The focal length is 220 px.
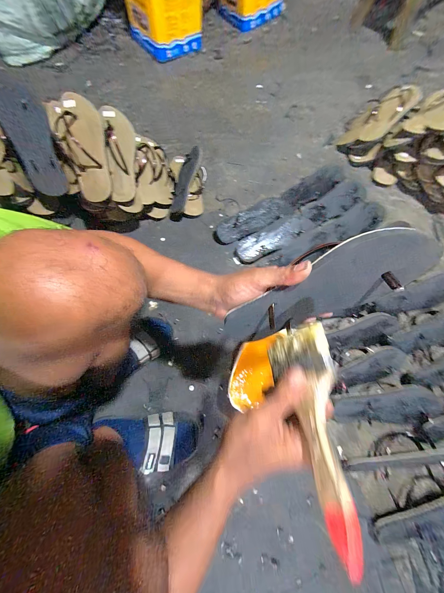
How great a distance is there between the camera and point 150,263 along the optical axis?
1.024ft

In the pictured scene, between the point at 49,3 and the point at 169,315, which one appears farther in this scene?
the point at 49,3

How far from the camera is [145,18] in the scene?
2.773 feet

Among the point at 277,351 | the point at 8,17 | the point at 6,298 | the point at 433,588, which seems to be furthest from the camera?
the point at 8,17

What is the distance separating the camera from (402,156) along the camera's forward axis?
69.1 cm

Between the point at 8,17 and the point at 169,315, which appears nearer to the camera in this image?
the point at 169,315

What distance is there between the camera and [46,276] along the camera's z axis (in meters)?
0.15

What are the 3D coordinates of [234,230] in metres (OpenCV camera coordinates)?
(0.036, -0.201, 0.653)

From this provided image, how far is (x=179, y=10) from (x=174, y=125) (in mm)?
387

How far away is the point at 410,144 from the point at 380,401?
29.48 inches

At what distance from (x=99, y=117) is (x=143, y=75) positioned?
29.89 inches

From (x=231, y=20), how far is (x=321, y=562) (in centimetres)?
194.3

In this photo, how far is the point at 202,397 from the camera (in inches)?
21.84

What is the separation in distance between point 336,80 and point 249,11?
0.56 m

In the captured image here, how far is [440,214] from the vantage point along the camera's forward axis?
0.72 metres

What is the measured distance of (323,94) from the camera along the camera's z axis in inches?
48.91

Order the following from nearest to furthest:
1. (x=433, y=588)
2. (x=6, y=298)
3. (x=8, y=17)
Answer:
1. (x=6, y=298)
2. (x=433, y=588)
3. (x=8, y=17)

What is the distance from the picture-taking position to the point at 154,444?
18.57 inches

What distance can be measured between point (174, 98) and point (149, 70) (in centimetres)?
13.9

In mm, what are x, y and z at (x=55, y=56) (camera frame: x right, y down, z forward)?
(-692, -994, 868)

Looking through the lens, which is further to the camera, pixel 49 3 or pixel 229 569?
pixel 49 3

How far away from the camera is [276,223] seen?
654 millimetres

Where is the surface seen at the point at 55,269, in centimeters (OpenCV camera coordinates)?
(-12.0, -1.9, 15.2)
